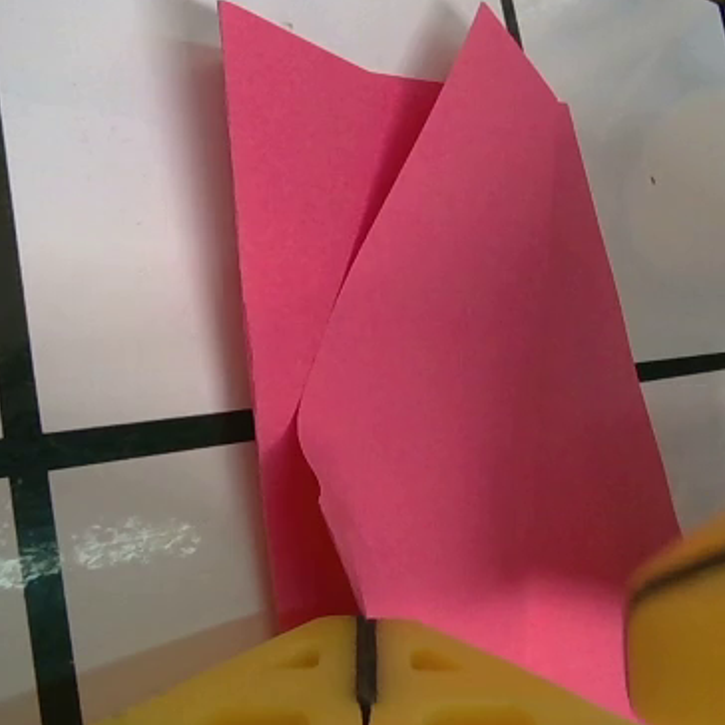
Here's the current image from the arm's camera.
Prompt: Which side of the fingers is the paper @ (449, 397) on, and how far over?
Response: It's 1.2 centimeters right.

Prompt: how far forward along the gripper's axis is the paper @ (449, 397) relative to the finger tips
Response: Something like 3.5 centimeters.

